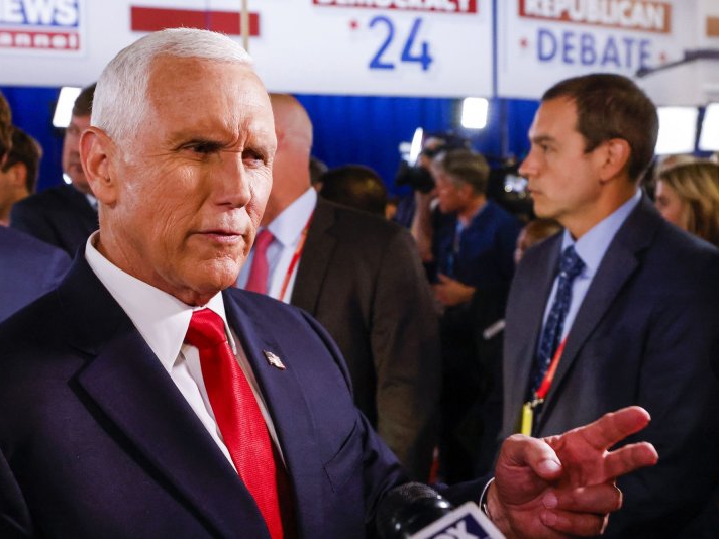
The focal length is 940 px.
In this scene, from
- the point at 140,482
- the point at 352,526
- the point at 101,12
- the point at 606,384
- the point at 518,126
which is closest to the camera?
the point at 140,482

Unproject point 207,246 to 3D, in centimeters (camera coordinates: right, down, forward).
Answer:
(-20, -3, 122)

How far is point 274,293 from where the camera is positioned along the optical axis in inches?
103

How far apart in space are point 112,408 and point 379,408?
151cm

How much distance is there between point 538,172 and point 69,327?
1.55 metres

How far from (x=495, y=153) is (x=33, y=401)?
11.6 meters

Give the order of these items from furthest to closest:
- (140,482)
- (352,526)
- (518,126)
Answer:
(518,126) > (352,526) > (140,482)

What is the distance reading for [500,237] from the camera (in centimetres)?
485

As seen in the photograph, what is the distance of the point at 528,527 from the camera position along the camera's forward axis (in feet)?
4.01

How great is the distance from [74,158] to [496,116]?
974cm

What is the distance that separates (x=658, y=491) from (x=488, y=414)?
3.16 feet

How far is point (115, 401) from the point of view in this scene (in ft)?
3.75

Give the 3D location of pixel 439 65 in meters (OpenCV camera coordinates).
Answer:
(0.37, -0.95, 4.37)

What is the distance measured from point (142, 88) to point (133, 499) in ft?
1.66

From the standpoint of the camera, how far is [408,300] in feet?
8.51

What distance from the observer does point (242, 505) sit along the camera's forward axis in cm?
114

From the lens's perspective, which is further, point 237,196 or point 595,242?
point 595,242

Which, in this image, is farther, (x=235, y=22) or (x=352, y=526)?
(x=235, y=22)

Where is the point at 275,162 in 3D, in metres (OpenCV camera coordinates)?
(-0.24, -0.30, 2.64)

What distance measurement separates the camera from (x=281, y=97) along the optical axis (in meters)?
2.77

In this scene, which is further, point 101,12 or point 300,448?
point 101,12

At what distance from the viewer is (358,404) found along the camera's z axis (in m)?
2.63

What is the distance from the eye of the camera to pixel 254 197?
49.8 inches
